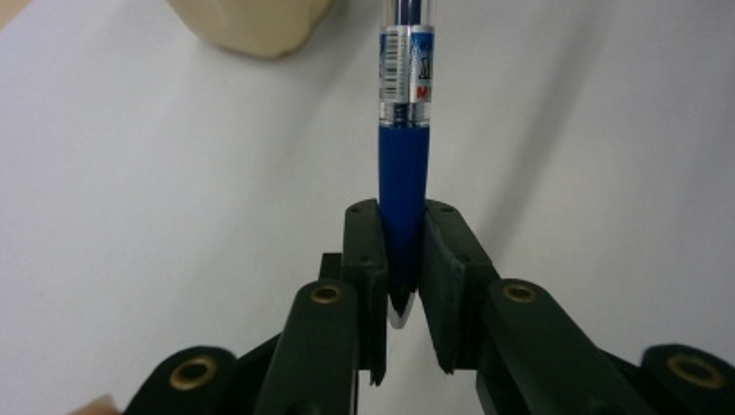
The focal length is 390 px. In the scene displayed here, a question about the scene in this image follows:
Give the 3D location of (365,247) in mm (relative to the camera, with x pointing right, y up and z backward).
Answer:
(0, -8, -76)

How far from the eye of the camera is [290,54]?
0.233 metres

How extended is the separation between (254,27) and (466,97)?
118 mm

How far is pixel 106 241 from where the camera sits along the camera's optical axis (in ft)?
0.672

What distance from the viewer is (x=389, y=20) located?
73 mm

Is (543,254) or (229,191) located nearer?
(543,254)

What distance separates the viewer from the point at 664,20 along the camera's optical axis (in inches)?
7.75

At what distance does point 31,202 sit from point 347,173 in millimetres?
189

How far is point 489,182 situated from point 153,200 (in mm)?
175

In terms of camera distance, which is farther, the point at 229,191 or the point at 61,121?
the point at 61,121

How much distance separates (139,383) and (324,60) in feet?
0.621

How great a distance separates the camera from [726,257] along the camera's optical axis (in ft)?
0.495

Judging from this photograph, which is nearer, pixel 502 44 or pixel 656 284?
pixel 656 284

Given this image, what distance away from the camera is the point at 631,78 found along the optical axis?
188 mm

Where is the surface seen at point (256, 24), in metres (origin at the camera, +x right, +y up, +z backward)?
(-0.058, 0.096, -0.203)

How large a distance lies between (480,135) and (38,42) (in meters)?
0.322

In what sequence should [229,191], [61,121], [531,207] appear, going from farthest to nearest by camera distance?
[61,121]
[229,191]
[531,207]

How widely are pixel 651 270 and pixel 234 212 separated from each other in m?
0.187

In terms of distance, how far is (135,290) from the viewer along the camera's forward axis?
19.1 centimetres

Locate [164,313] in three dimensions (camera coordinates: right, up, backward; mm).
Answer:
(-96, -50, -183)

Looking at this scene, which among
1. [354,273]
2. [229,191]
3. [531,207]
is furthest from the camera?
[229,191]

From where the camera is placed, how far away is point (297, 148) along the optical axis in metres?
0.206

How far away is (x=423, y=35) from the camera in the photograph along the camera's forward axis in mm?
71
